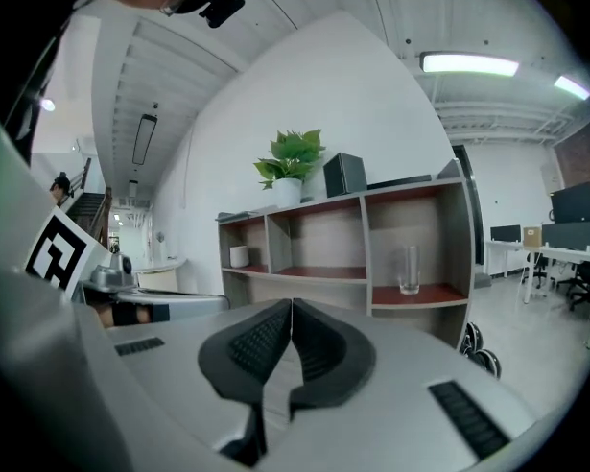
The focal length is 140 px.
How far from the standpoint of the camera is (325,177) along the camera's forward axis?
0.408 meters

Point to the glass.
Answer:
[410,270]

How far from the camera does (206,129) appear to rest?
3.580 feet

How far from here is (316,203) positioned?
0.382 metres

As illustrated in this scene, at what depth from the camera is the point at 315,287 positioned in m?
0.535

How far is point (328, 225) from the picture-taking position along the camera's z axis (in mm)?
505

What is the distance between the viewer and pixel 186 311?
0.103 m

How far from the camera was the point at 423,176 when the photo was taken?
0.804 feet

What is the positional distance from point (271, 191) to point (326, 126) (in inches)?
14.51

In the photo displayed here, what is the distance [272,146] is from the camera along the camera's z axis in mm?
425

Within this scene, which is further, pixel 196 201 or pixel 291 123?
pixel 196 201

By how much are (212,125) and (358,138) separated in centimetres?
135.4

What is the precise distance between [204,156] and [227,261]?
3.404 feet

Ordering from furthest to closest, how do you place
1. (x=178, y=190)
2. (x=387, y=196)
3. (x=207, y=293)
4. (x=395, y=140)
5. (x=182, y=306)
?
(x=178, y=190)
(x=207, y=293)
(x=395, y=140)
(x=387, y=196)
(x=182, y=306)

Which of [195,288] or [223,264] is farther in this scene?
[195,288]

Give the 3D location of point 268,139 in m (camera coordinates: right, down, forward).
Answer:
(-0.138, -0.495, 0.647)

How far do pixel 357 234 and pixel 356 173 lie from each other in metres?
0.197

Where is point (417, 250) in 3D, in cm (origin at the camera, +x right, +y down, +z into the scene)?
(32.4, 4.2, 31.5)
